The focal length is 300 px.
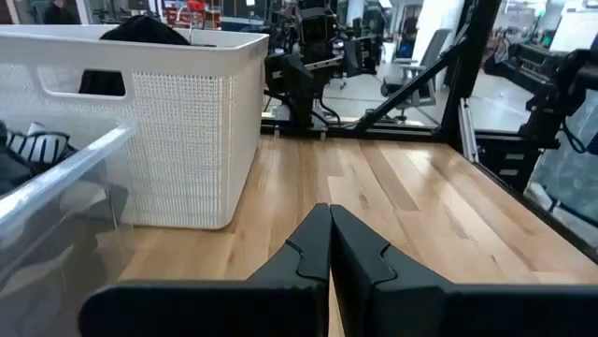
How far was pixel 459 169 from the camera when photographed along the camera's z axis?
60.2 centimetres

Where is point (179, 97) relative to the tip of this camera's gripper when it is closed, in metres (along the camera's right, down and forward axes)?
(-0.128, -0.090, 0.184)

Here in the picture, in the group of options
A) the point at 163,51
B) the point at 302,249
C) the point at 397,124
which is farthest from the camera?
the point at 397,124

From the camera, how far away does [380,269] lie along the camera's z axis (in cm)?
6.3

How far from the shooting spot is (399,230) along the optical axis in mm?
420

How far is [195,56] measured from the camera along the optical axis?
0.274 meters

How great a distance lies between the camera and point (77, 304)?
245 millimetres

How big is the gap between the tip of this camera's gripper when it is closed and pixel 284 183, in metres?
0.397

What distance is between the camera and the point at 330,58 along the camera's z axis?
1.720ft

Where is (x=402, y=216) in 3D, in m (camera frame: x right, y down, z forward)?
(0.149, 0.067, 0.443)

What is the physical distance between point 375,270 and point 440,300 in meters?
0.026

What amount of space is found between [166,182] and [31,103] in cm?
14.5

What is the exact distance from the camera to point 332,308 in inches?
11.62

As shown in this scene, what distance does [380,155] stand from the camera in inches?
25.18

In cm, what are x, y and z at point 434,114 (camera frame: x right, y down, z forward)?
(33.3, -14.1, 75.3)

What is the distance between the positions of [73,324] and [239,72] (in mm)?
269

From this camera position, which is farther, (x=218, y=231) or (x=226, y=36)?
(x=226, y=36)

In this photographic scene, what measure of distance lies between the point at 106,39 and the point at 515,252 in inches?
24.13

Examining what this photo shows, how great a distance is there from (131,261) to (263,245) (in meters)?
0.147

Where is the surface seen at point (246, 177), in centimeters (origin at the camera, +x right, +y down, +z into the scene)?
(-8.9, 1.0, 49.4)

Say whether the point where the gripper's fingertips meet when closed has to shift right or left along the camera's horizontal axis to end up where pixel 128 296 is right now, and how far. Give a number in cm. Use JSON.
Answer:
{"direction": "left", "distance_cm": 3.0}

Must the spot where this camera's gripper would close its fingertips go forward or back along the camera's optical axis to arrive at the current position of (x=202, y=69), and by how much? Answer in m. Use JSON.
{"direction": "forward", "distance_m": 0.171}

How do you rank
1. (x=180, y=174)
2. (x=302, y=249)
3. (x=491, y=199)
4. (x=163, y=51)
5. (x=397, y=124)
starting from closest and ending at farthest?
(x=302, y=249)
(x=163, y=51)
(x=180, y=174)
(x=491, y=199)
(x=397, y=124)

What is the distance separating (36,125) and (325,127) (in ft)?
1.758

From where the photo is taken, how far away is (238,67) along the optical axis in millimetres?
312

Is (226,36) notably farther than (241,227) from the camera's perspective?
Yes

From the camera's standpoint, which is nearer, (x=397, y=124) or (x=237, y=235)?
(x=237, y=235)
